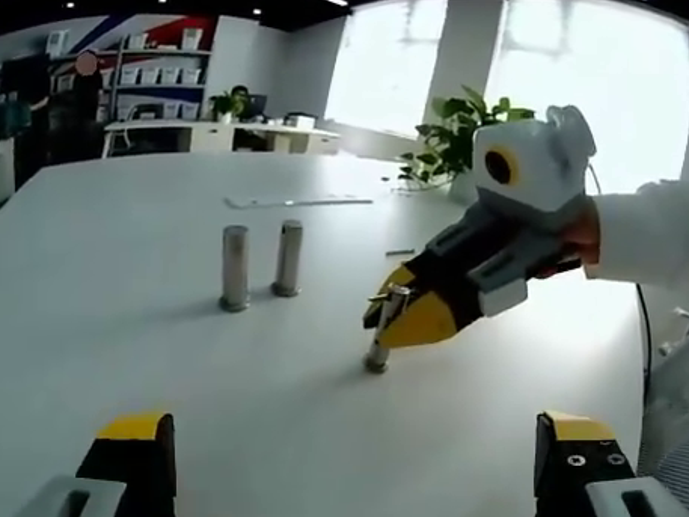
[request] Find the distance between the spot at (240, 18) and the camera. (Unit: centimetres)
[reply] 408.0 centimetres.
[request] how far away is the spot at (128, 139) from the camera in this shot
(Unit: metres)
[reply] 3.331 metres.
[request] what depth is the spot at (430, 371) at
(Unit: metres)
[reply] 0.220 metres.
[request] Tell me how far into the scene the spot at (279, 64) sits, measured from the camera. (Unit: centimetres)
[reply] 487.1 centimetres.
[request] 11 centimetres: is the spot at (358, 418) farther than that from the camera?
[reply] Yes.
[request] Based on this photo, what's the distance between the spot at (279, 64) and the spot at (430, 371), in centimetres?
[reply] 598.3 centimetres.
